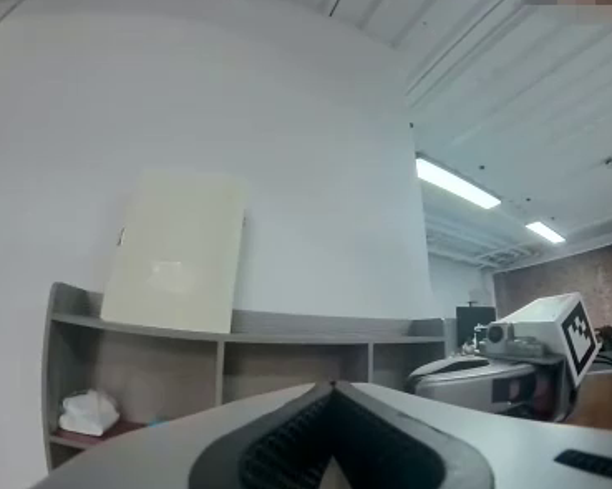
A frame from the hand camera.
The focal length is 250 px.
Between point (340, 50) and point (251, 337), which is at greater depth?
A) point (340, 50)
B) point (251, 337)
A) point (340, 50)
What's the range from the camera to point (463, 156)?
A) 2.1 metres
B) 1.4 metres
A) 2.1 metres
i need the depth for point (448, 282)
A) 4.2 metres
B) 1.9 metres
A) 4.2 metres
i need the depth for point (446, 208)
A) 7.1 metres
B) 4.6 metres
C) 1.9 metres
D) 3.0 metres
D) 3.0 metres
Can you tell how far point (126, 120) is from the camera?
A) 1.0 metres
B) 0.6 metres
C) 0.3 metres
B) 0.6 metres
